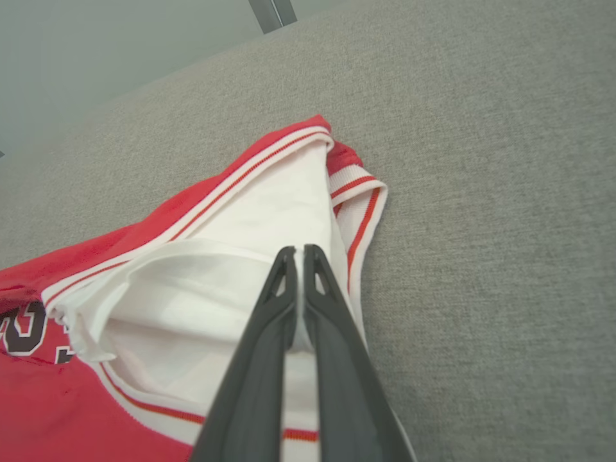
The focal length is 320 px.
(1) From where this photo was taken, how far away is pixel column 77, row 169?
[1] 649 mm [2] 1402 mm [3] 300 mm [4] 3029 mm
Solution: 3
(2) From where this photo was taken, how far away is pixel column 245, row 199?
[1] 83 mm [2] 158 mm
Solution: 2
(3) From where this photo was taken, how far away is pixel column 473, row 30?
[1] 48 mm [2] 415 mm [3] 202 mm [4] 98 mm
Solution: 3
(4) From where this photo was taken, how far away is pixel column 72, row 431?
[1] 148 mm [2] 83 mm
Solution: 1
